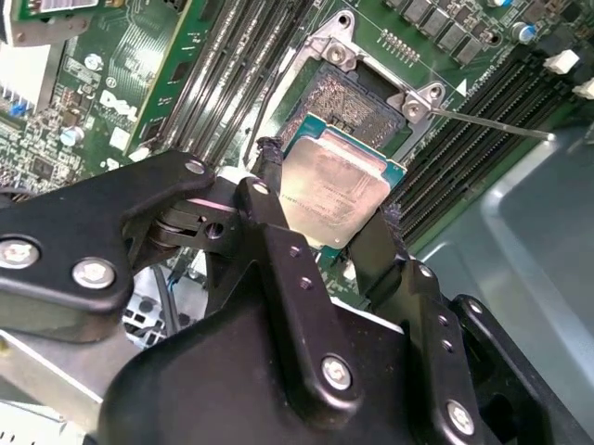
**Question:** The thin locking lever near x=488, y=122 from point x=491, y=335, distance? Tell me briefly.
**Answer:** Roughly 8.2 cm in a straight line.

**Question:** Which lies at the greater depth: point x=459, y=217 or the thin locking lever near x=488, y=122? Answer in a sentence.
**Answer:** I'd go with point x=459, y=217.

**Question:** Identify the one closer to the camera: point x=431, y=359 or the cpu near x=337, y=181. Answer in a sentence.
**Answer:** It's point x=431, y=359.

**Question:** Depth of point x=282, y=225 from the viewer? Tell me briefly.
**Answer:** 9.9 cm.

**Question:** So which is further, point x=505, y=89 or point x=367, y=243? Answer in a sentence.
**Answer:** I'd go with point x=505, y=89.

**Question:** If I'm looking through this camera, how far away is point x=410, y=66? Tell me briefly.
**Answer:** About 17.3 cm.

**Question:** i need the depth for point x=491, y=335
Tell me briefly.
**Answer:** Approximately 10.3 cm.

**Question:** Please give distance of point x=431, y=359 from the cpu near x=337, y=181. Tell me briefly.
**Answer:** Straight line: 7.8 cm.

